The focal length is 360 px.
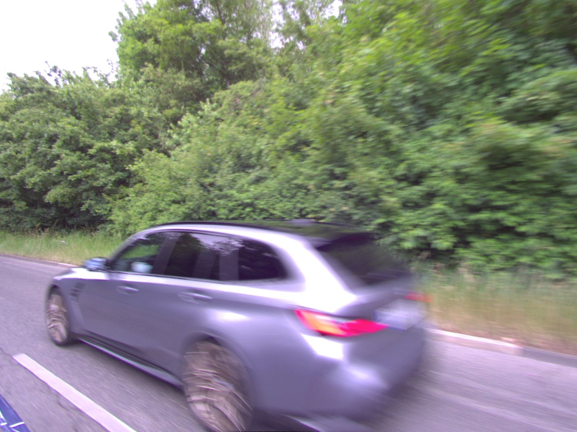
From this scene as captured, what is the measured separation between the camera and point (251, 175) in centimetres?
853

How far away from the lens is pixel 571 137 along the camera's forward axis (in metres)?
4.25

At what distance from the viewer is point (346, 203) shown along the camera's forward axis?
6522mm

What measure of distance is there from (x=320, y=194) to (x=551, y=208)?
3.73m

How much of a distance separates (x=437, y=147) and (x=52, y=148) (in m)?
13.4

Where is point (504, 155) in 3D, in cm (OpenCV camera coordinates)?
(286, -79, 490)

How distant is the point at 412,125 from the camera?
5979mm

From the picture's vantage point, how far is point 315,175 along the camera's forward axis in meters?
7.04

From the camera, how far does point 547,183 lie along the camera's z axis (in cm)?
480

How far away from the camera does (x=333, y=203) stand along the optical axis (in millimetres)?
6737

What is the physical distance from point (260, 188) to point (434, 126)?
3.65 metres

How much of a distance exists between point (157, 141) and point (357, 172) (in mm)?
11349

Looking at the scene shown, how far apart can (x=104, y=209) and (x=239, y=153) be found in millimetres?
7911

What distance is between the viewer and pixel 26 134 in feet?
47.0

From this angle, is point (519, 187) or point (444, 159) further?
point (444, 159)

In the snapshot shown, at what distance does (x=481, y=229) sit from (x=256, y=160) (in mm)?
5016

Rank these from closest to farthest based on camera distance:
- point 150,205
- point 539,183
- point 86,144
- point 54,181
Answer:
point 539,183
point 150,205
point 86,144
point 54,181

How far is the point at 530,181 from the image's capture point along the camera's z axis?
5130mm

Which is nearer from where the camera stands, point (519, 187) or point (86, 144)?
point (519, 187)

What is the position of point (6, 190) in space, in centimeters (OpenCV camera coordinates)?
(-1435, -128, 1770)

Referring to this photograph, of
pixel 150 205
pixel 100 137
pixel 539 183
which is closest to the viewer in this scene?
pixel 539 183

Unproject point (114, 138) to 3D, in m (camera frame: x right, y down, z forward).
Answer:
(-7.55, -3.28, 15.25)
